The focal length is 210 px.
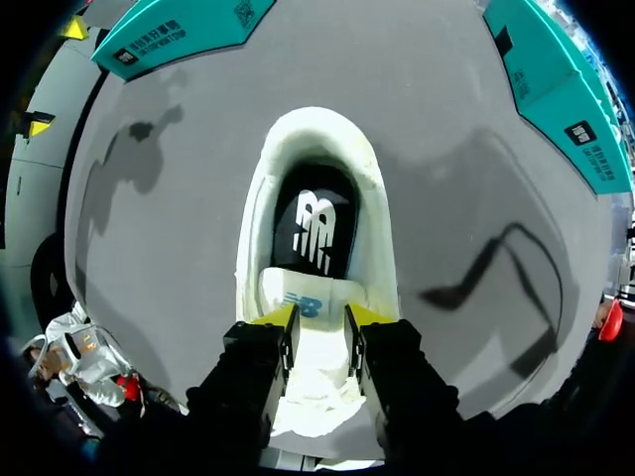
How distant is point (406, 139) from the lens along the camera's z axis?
181 millimetres

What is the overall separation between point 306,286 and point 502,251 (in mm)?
220

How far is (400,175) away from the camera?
182mm

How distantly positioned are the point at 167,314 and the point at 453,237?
35.8cm

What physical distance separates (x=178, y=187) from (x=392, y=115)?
25.2 centimetres

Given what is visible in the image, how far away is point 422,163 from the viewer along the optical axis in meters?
0.18

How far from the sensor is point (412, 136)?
0.18 m

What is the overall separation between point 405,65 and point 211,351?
0.42 metres

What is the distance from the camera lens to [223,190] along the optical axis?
199 mm

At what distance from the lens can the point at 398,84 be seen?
179 millimetres

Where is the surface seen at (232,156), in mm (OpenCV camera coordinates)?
(-94, -76, 198)

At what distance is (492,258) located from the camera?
173mm

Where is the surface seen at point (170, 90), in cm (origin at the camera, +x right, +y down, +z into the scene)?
(-23.6, -21.4, 20.9)

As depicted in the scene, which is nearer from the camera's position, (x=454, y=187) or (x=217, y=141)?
(x=454, y=187)

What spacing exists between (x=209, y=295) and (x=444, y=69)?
15.36 inches

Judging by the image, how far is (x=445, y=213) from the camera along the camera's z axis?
0.586 ft

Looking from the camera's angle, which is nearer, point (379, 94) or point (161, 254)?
point (379, 94)

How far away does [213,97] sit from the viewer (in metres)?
0.20

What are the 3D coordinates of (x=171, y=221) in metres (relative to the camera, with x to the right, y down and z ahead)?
(-0.182, -0.008, 0.207)

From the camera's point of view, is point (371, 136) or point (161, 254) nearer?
point (371, 136)

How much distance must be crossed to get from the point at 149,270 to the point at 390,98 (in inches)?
14.35
